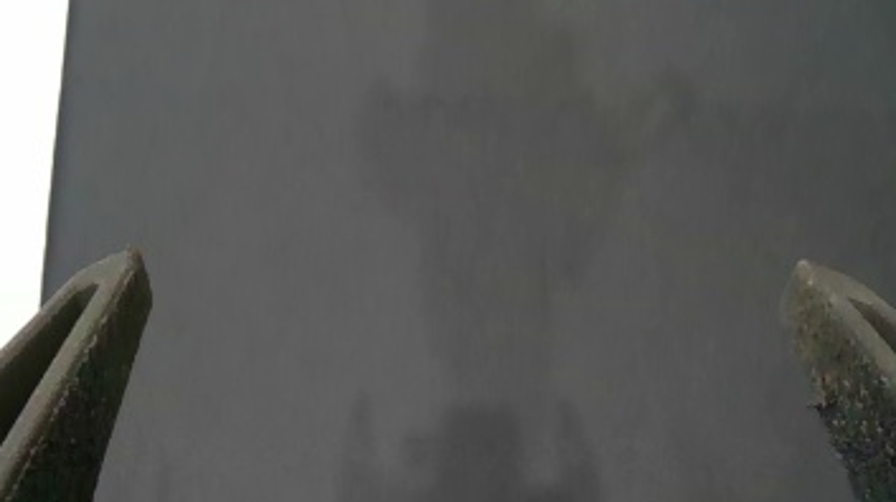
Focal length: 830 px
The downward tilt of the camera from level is 80 degrees.
